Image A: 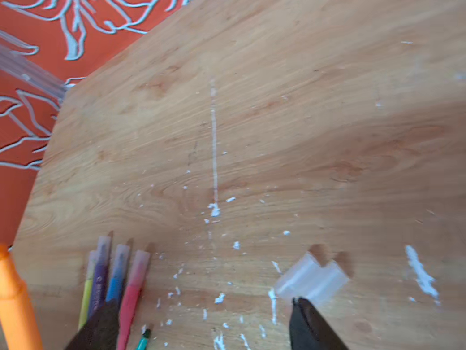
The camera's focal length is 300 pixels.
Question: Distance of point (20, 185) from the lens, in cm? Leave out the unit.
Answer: 69.0

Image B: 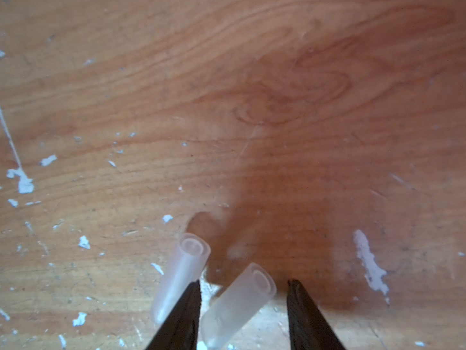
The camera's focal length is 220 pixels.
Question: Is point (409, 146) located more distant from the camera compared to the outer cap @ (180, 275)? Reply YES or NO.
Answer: NO

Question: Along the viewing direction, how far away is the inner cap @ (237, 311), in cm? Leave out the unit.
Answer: 9.6

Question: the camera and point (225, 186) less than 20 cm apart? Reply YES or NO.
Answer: YES

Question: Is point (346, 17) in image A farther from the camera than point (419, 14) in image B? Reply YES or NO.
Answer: YES

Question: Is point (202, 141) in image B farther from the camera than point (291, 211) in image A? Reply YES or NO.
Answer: NO

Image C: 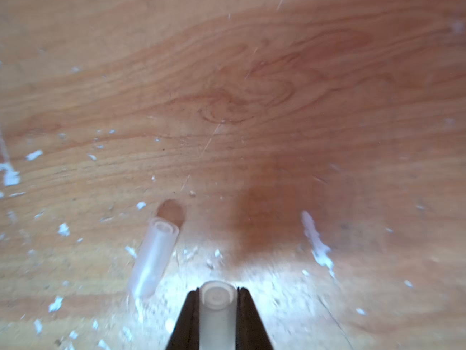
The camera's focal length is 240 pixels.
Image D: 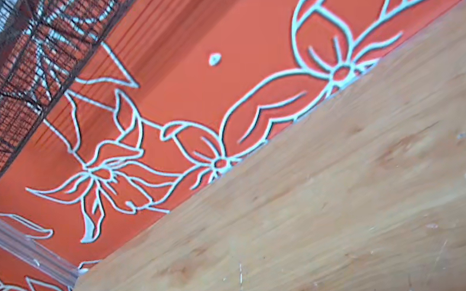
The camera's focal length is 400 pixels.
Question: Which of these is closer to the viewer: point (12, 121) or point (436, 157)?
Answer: point (436, 157)

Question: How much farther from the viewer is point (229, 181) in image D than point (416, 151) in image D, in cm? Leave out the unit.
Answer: 23.0

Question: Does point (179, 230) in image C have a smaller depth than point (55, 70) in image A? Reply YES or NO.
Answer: YES

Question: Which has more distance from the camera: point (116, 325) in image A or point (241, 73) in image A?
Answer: point (241, 73) in image A

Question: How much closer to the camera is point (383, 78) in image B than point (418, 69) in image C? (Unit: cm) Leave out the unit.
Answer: 3.2

